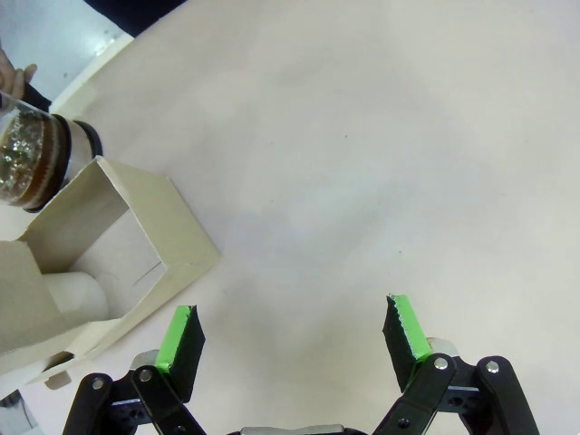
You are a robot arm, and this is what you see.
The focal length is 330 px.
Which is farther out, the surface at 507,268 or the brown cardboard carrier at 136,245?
The brown cardboard carrier at 136,245.
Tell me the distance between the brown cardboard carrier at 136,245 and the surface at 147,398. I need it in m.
0.205 m.
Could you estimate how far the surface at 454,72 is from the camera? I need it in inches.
9.2 in.
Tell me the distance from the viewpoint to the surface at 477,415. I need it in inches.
3.1 in.
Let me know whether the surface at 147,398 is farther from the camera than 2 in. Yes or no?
Yes.
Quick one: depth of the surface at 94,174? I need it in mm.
184 mm.
